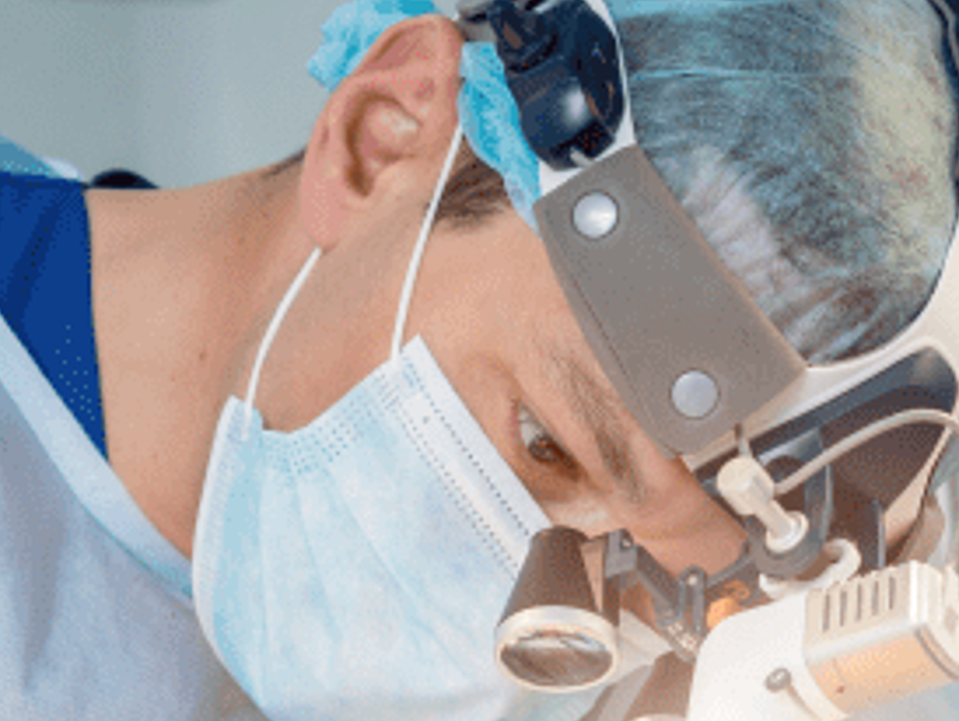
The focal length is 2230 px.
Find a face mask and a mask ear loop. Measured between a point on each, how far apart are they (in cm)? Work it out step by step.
Face mask: pixel (369, 568), depth: about 78.7 cm
Mask ear loop: pixel (421, 246), depth: about 76.7 cm
Difference across the image: about 11.2 cm
Depth difference = 78.7 - 76.7 = 2.0 cm
Straight-line distance = sqrt(difference across the image^2 + depth difference^2) = sqrt(11.2^2 + 2.0^2) = 11.4 cm
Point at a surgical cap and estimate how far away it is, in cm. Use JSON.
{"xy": [799, 113], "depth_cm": 71.2}
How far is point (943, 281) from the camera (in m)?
0.726
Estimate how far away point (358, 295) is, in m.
0.779
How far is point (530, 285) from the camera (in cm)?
74.0
